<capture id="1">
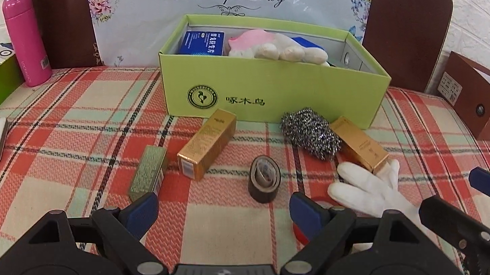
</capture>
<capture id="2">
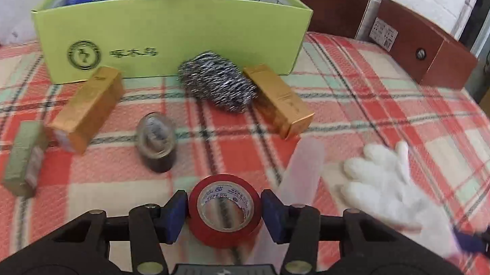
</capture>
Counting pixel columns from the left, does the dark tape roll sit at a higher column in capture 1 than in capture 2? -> yes
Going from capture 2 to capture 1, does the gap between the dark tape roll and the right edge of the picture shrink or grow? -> shrink
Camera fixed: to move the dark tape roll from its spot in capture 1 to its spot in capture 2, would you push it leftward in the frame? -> yes
